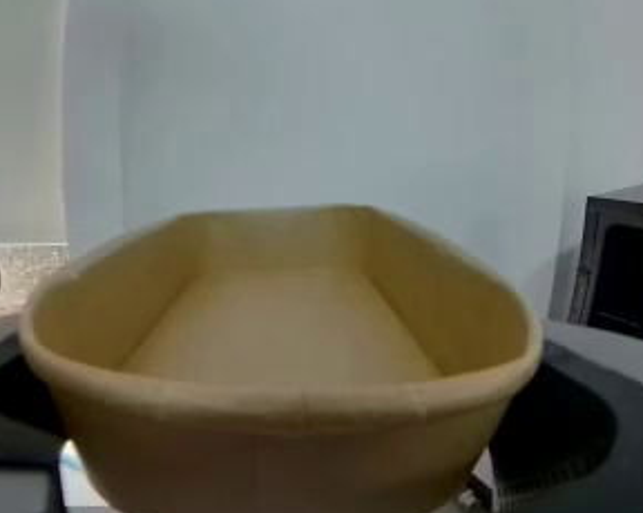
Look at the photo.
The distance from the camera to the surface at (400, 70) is 609mm.
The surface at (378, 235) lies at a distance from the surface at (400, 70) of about 586mm.
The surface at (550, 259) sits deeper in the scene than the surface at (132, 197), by 332mm.
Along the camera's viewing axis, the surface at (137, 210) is 485mm out.
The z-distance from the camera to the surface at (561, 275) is 798mm.
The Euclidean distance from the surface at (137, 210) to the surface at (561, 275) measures 960mm.
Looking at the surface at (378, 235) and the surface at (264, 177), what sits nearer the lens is the surface at (378, 235).
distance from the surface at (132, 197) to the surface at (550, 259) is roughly 947mm
